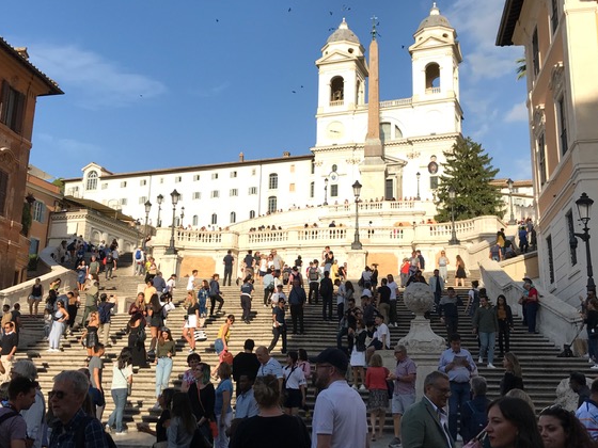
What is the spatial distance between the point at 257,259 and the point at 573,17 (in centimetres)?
1852

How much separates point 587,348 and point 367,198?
164 feet

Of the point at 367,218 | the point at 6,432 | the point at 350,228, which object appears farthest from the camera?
the point at 367,218

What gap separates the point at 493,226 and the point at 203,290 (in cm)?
2067

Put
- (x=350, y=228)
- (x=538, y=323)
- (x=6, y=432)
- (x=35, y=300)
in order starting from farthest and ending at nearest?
(x=350, y=228)
(x=35, y=300)
(x=538, y=323)
(x=6, y=432)

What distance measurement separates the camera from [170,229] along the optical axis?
127ft

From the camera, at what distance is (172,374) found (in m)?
16.4

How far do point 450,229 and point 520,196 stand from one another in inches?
1361

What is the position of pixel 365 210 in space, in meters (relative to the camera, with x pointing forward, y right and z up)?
(57.58, 5.74, 1.15)

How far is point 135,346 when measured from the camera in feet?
54.1

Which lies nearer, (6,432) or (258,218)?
(6,432)

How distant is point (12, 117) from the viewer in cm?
3214

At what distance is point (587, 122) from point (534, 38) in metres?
8.25

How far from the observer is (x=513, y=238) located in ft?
118

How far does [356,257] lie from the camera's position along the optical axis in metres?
32.1

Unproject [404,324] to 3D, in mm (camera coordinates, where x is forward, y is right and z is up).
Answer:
(20408, 3196, -3065)

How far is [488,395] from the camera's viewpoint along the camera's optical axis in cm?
1355

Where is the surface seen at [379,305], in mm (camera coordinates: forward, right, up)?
(19828, 2381, -2410)

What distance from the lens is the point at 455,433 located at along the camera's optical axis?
35.3 ft

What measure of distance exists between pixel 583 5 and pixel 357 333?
12052mm

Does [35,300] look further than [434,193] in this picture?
No

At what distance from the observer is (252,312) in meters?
22.6

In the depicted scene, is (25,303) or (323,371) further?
(25,303)
